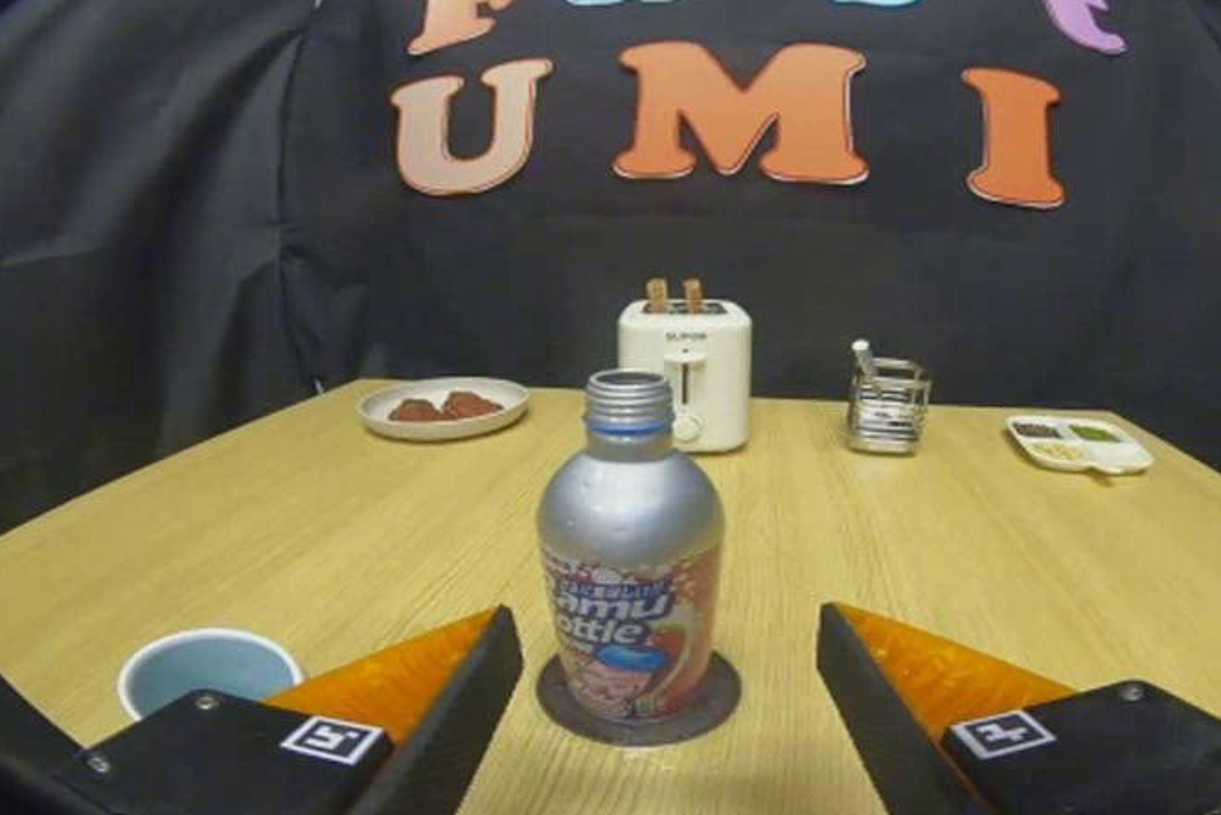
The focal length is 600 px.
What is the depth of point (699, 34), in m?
0.669
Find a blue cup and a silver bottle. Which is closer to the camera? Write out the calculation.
Blue cup: at (205, 670), depth: about 16.1 cm
Silver bottle: at (629, 574), depth: about 19.3 cm
Compare the depths: 16.1 < 19.3
Closer to the camera: blue cup
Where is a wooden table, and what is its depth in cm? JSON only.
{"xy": [1076, 571], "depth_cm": 33.7}
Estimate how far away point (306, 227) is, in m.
0.760
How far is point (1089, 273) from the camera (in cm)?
66.4
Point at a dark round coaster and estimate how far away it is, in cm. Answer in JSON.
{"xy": [642, 729], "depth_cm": 23.8}
